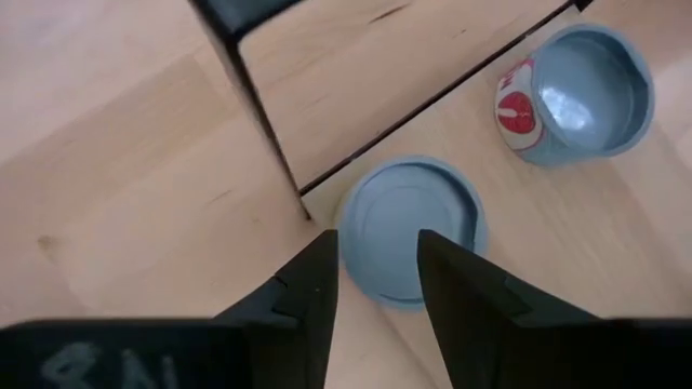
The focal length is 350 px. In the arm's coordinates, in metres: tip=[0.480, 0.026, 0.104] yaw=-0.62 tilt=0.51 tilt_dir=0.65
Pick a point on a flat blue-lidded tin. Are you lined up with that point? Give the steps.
Flat blue-lidded tin: at (410, 228)
Spot straight below the gripper: (361, 250)
Error right in the picture ≈ 0.019 m
Error up in the picture ≈ 0.009 m
Picture right, in the arm's axes = (cos(yaw), sin(yaw)) = (cos(-0.62), sin(-0.62)) = (0.814, -0.581)
Picture up, in the arm's axes = (-sin(yaw), cos(yaw)) = (0.581, 0.814)
Move = error right × picture right + error up × picture up = 0.019 × (0.814, -0.581) + 0.009 × (0.581, 0.814) = (0.021, -0.004) m
New position = tip + move = (0.480, 0.026) + (0.021, -0.004) = (0.501, 0.022) m
Length of the move = √(0.021² + (-0.004)²) = 0.021 m
Lined up (within 0.02 m)? 0.021 ≥ 0.02, so no
